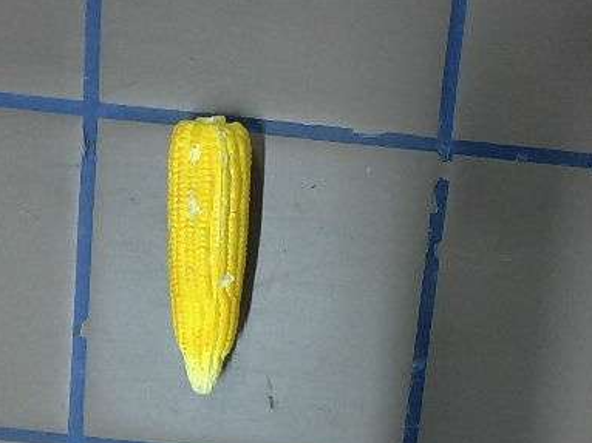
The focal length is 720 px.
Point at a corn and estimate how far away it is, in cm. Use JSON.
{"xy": [210, 147], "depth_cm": 44.4}
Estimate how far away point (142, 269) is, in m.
0.50
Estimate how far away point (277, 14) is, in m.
0.47
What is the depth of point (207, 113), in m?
0.48
